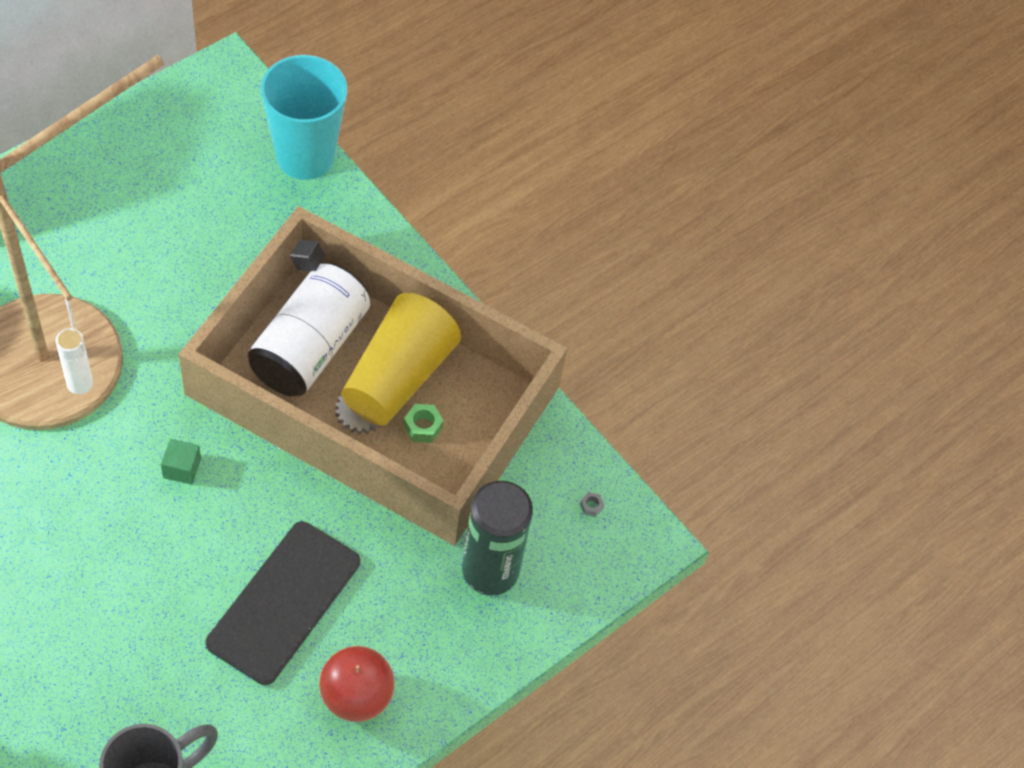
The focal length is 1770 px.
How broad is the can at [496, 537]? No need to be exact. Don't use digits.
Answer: five centimetres
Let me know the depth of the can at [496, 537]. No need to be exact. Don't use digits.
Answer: one hundred fifty-one centimetres
